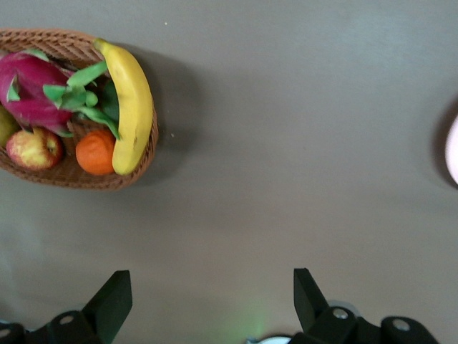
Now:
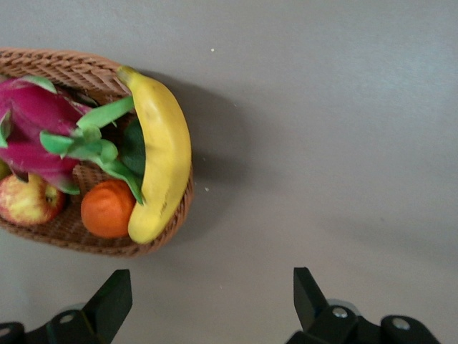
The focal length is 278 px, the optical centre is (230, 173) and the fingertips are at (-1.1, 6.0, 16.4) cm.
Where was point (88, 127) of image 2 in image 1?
[75, 85]
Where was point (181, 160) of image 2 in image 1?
[144, 104]
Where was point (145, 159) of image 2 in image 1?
[119, 106]
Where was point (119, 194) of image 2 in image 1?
[104, 139]
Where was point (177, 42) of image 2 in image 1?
[138, 18]
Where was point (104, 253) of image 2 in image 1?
[97, 187]
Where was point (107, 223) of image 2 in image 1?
[97, 161]
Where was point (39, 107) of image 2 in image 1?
[37, 72]
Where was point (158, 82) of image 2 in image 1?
[123, 49]
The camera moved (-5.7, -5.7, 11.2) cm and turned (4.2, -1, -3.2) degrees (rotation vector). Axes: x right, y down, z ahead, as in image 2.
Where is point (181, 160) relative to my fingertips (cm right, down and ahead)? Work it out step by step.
Same point in image 1: (144, 104)
Lens distortion: small
With the camera's turn undone = (144, 104) rotated by (-4.2, 1, 3.2) degrees = (154, 121)
Parallax in y = 121 - 160 = -39 px
Pixels from centre = 121 - 173 = -52 px
Depth = (focal length * move down - pixels from centre * move ahead) / parallax = (278 * (-5.7) - (-52) * 11.2) / (-39) = (-1584.6 - (-582.4)) / (-39) = -1002.2 / (-39) = 25.7 cm
Right of the camera = (x - centre x) * depth / focal length = (181 - 230) * 25.7 / 278 = -4.5 cm
Down from the camera = (y - centre y) * depth / focal length = (160 - 173) * 25.7 / 278 = -1.2 cm
From the fingertips = (right, down, depth) - fingertips = (-4.5, -1.2, 25.7) - (-1.1, 6.0, 16.4) = (-3.4, -7.2, 9.3) cm
Between the fingers? no
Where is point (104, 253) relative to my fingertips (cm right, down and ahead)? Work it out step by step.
Same point in image 1: (97, 187)
Lens distortion: small
With the camera's turn undone = (97, 187) rotated by (-4.2, 1, 3.2) degrees = (101, 200)
Parallax in y = 200 - 253 = -53 px
Pixels from centre = 200 - 173 = 27 px
Depth = (focal length * move down - pixels from centre * move ahead) / parallax = (278 * (-5.7) - 27 * 11.2) / (-53) = (-1584.6 - 302.4) / (-53) = -1887 / (-53) = 35.6 cm
Right of the camera = (x - centre x) * depth / focal length = (104 - 230) * 35.6 / 278 = -16.1 cm
Down from the camera = (y - centre y) * depth / focal length = (253 - 173) * 35.6 / 278 = 10.2 cm
From the fingertips = (right, down, depth) - fingertips = (-16.1, 10.2, 35.6) - (-1.1, 6.0, 16.4) = (-15.0, 4.2, 19.2) cm
Between the fingers? no
